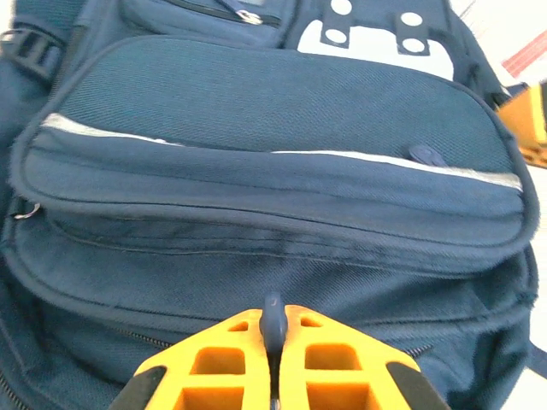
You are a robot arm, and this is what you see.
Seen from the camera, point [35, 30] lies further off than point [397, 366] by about 14.1 cm.
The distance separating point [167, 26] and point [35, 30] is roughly 8.0 cm.
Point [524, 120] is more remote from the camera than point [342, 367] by 12.1 cm.
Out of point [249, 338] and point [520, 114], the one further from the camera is point [520, 114].
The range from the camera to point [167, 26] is 23.1 cm.
